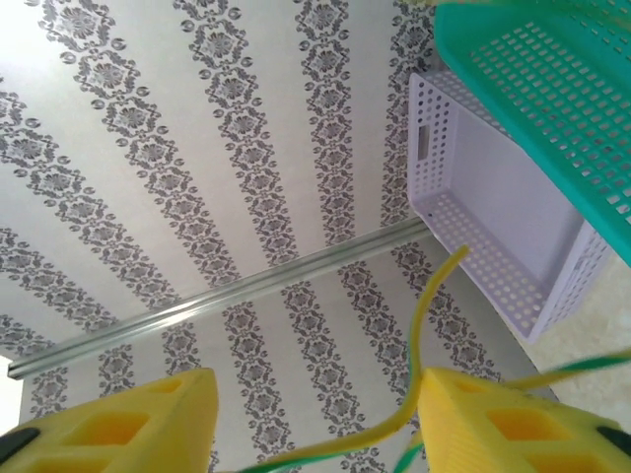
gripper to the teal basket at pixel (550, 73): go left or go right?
right
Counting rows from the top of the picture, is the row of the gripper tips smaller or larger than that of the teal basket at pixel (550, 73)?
larger
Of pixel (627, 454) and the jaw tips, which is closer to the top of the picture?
the jaw tips
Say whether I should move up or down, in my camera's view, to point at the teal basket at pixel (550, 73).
up
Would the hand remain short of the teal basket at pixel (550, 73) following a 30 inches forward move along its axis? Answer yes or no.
no
